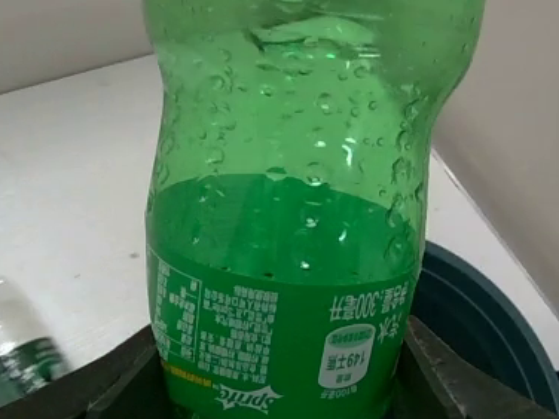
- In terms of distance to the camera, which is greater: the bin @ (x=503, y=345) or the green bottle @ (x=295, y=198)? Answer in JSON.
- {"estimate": "bin"}
